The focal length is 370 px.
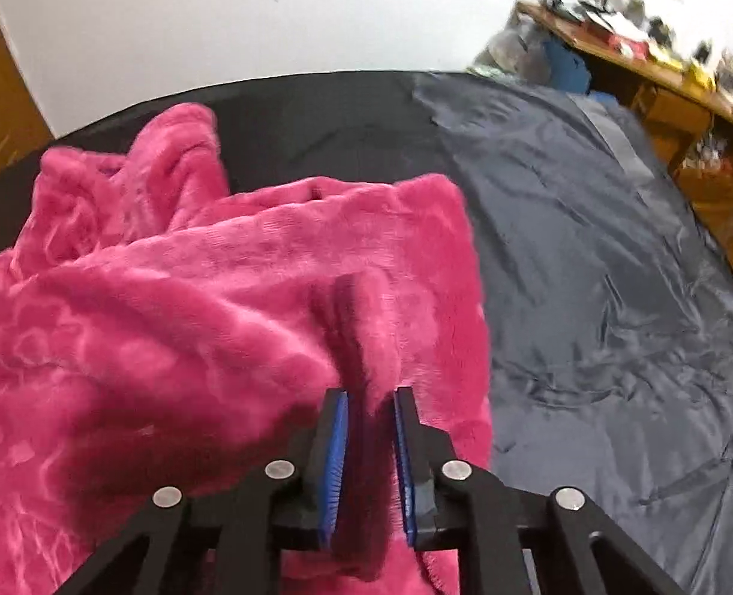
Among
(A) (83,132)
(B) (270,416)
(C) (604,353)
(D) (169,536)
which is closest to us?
(D) (169,536)

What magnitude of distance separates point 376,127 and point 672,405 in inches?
10.92

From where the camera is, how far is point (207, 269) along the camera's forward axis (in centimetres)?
12.8

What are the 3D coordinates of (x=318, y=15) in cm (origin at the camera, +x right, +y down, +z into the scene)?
(-17.4, -100.0, 102.3)

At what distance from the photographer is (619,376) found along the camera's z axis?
16.6 centimetres

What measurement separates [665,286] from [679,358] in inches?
2.12

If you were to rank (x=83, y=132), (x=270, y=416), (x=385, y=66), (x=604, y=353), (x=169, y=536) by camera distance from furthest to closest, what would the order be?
1. (x=385, y=66)
2. (x=83, y=132)
3. (x=604, y=353)
4. (x=270, y=416)
5. (x=169, y=536)

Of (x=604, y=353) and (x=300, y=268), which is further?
(x=604, y=353)

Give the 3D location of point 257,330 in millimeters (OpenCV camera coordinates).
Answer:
(-34, 10, 113)

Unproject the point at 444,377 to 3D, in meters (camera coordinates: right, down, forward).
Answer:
(0.027, 0.028, 0.123)

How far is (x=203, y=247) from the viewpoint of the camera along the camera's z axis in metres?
0.131

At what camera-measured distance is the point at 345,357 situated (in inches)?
4.55

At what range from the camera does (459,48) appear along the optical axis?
1151 millimetres

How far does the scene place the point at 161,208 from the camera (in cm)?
17.9

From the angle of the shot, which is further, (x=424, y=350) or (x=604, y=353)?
(x=604, y=353)

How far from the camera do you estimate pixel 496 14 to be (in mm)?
1001

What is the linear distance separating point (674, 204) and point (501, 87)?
7.86 inches

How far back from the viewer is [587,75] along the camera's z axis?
92.4cm

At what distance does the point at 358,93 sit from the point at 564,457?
0.998 feet

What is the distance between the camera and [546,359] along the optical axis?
17.5 cm

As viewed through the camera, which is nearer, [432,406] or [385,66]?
[432,406]

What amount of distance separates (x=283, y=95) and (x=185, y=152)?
0.433ft

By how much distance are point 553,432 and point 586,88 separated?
51.79 inches
